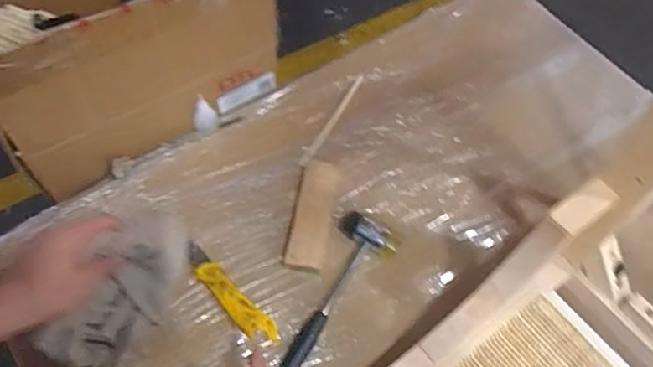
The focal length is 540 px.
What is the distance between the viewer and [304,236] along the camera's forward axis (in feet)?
2.414

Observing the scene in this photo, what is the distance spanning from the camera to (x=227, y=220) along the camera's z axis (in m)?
0.757

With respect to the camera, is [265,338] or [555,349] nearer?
[555,349]

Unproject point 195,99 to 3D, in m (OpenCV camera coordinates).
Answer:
(-0.189, -0.121, 0.788)

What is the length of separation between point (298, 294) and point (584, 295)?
0.349m

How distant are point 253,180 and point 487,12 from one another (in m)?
0.537

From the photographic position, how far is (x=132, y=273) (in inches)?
22.09

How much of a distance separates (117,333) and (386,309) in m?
0.331

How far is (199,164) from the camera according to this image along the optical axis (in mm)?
800

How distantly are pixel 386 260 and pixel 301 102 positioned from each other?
300mm

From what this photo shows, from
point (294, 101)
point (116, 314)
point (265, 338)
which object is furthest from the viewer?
point (294, 101)

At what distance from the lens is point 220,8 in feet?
2.269

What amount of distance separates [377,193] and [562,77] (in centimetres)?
40.1

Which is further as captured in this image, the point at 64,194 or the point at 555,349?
the point at 64,194

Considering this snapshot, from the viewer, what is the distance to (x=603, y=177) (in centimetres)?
53.2

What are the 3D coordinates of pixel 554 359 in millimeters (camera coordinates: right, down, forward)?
(252, 196, 594)

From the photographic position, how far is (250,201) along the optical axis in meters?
0.774

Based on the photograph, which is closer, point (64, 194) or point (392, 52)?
point (64, 194)

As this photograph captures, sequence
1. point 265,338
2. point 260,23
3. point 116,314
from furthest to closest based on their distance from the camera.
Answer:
point 260,23 → point 265,338 → point 116,314

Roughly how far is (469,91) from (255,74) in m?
0.350

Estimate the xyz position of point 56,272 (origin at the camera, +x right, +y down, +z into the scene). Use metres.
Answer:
(-0.256, 0.085, 0.501)

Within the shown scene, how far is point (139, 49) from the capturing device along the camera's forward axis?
66.3cm

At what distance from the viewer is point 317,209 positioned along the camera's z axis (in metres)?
0.760
